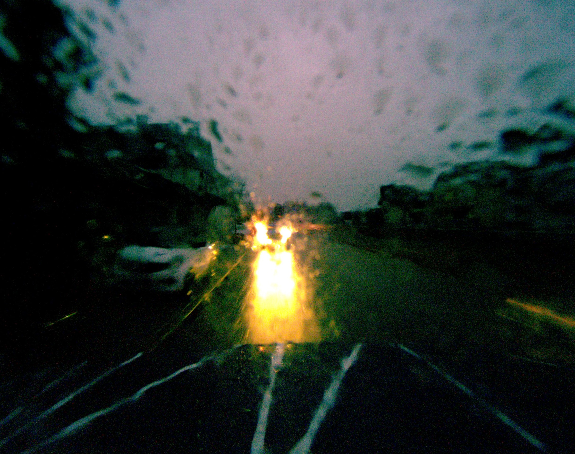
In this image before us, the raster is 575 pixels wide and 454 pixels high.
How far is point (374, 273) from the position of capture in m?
7.88

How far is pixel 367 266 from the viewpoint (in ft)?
29.3

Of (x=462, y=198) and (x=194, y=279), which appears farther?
(x=462, y=198)

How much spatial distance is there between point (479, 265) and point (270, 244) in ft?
34.4

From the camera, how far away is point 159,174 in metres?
16.3

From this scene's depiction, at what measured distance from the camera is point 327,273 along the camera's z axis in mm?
8037

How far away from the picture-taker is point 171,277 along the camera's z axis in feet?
15.2

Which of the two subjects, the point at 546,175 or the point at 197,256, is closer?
the point at 197,256

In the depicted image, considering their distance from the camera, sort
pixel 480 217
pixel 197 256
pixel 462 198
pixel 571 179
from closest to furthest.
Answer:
pixel 197 256 → pixel 571 179 → pixel 480 217 → pixel 462 198

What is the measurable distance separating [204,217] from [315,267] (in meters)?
12.7

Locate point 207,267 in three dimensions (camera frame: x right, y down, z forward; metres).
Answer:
(-2.16, 1.10, 6.24)

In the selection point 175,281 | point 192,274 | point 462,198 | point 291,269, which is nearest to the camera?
point 175,281

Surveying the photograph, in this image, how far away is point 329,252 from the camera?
13148 millimetres

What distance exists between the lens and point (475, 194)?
31.2 meters

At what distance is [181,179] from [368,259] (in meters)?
13.4

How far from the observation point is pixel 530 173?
78.6 feet

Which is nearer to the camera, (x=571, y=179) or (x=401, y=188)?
(x=571, y=179)

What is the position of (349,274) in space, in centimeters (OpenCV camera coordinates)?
(202, 157, 783)

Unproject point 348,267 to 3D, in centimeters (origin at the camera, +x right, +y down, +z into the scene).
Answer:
(227, 153, 886)

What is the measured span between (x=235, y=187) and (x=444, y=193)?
3484 cm

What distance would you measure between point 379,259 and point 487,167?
1359 inches

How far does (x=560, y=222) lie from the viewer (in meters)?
21.4

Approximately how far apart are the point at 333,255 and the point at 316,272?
4554 mm
